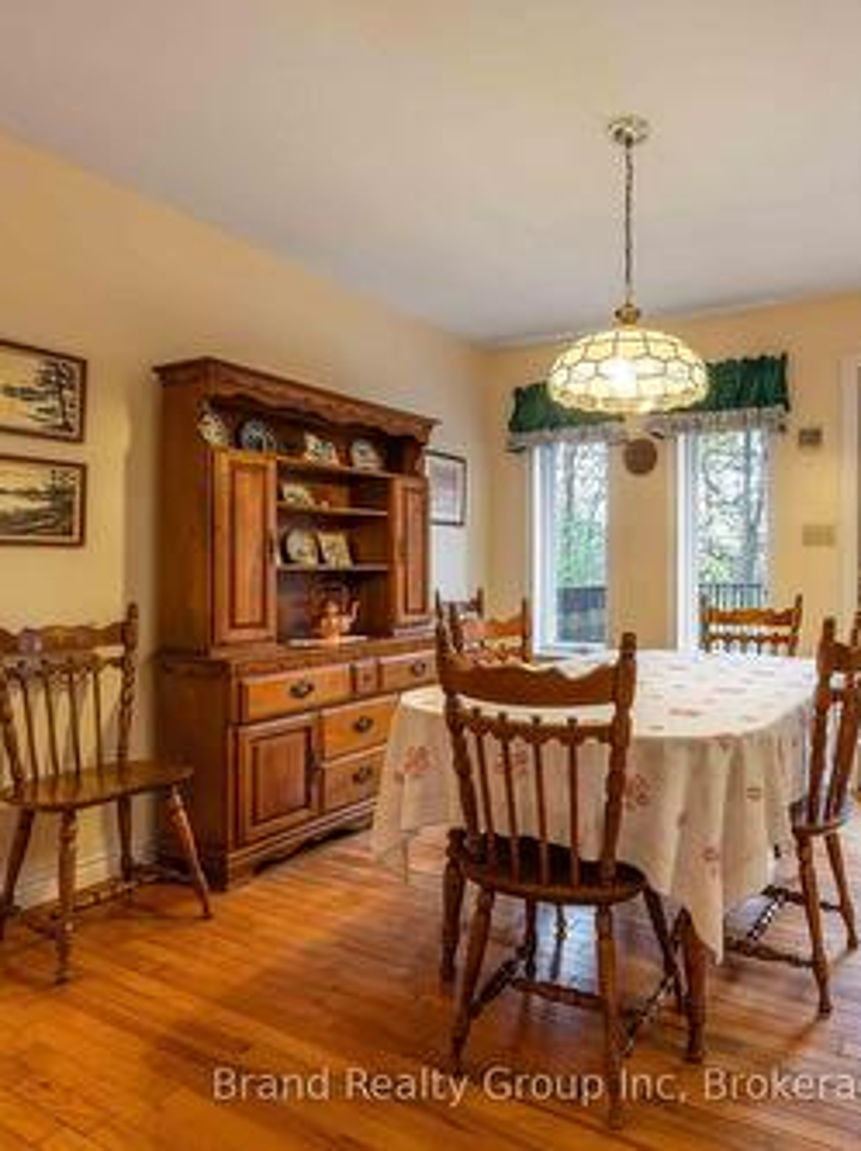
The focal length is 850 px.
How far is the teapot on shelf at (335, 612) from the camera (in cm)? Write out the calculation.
Endpoints: (335, 582), (335, 642)
Physical span ≈ 26.6 cm
Span in pixels = 642 - 582 = 60 px
Depth = focal length * physical span / span in pixels = 850 * 26.6 / 60 = 376.8 cm
